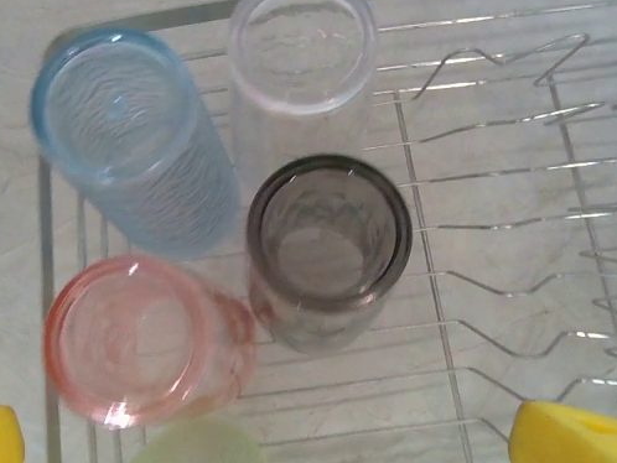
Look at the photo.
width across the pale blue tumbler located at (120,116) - 6.2 cm
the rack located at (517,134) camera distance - 35.5 cm
